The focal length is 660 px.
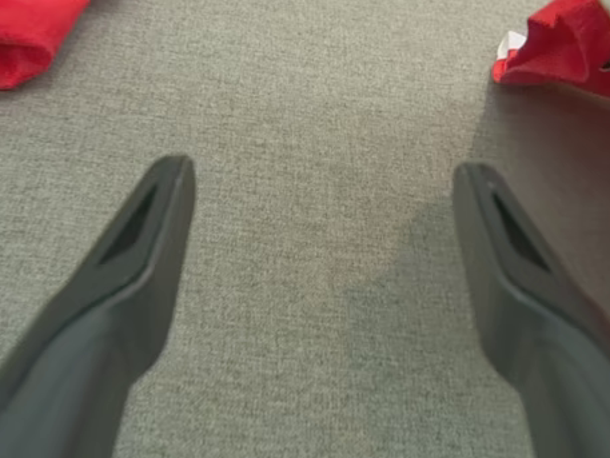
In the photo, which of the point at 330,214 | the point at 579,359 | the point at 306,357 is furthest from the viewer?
the point at 330,214

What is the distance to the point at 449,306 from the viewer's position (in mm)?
224

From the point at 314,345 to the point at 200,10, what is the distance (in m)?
0.175

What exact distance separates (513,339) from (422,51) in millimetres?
254

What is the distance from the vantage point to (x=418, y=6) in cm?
34.3

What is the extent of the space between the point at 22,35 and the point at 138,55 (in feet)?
0.179

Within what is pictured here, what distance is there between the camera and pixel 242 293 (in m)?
0.212

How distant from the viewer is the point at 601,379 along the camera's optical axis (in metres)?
0.070

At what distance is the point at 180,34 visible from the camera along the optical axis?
0.282 metres

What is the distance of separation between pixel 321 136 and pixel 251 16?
8.5cm

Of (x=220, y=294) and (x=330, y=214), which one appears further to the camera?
(x=330, y=214)

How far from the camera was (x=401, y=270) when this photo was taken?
22.9cm

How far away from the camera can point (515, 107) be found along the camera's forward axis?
11.66 inches

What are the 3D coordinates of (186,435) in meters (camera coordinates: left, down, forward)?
(0.033, 0.056, 0.186)

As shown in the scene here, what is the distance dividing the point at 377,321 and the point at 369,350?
10 millimetres

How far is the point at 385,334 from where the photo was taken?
0.701 ft

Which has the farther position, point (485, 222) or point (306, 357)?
point (306, 357)

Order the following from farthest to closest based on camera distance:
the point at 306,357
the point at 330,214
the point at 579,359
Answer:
the point at 330,214 > the point at 306,357 > the point at 579,359

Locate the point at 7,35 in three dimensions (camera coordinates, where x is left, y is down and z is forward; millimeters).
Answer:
(105, -68, 221)

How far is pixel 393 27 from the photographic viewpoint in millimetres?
322

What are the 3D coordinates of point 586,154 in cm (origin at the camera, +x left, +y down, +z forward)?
(-12.5, -3.3, 28.4)

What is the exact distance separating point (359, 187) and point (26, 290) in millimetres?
121

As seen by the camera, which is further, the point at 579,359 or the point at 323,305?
the point at 323,305
